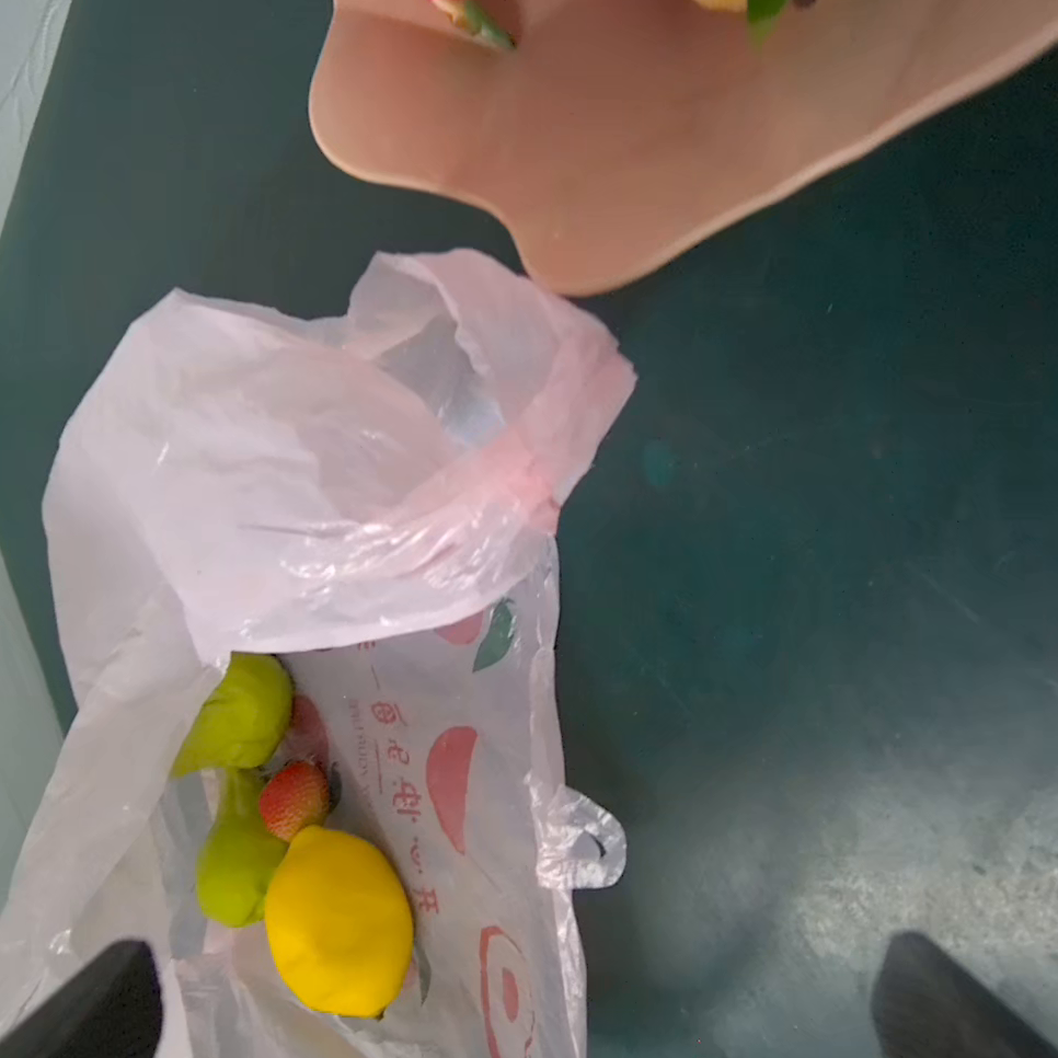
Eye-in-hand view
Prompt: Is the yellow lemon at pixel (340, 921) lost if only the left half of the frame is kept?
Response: no

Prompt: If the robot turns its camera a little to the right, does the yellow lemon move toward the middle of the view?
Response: no

